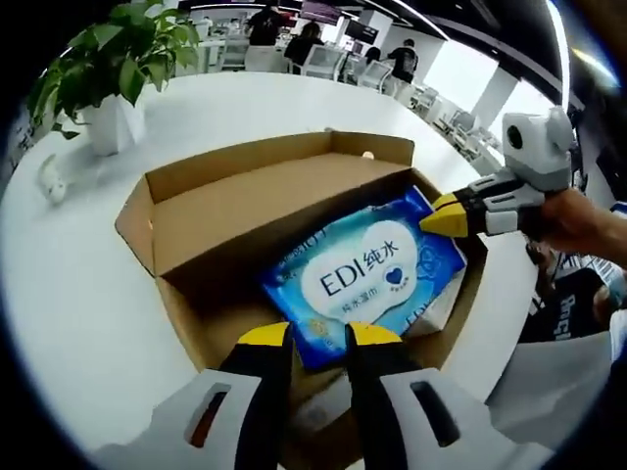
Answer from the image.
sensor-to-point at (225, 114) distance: 373 millimeters
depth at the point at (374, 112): 634 millimeters
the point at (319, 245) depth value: 174 millimeters
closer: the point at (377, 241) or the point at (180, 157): The point at (377, 241)
